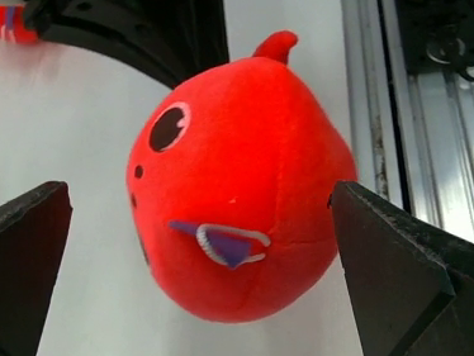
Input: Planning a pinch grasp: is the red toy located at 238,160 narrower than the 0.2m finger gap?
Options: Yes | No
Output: Yes
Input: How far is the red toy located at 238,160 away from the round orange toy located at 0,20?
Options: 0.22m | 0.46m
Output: 0.46m
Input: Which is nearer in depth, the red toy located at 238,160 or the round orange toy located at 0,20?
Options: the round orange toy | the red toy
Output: the red toy
